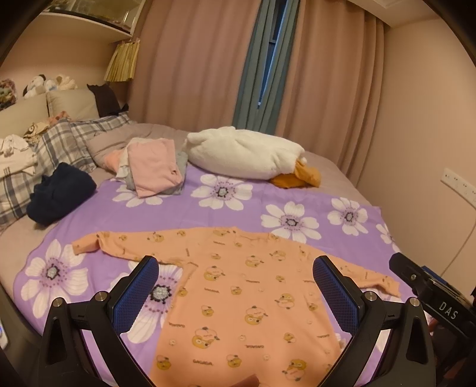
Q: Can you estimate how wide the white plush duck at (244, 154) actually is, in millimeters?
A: 208 mm.
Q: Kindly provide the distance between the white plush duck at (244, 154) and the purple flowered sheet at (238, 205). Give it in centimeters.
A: 20.0 cm.
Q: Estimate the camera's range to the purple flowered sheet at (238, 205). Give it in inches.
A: 26.8 in.
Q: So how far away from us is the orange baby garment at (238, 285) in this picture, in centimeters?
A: 36.4 cm.
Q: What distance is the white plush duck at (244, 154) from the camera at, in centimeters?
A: 70.5 cm.
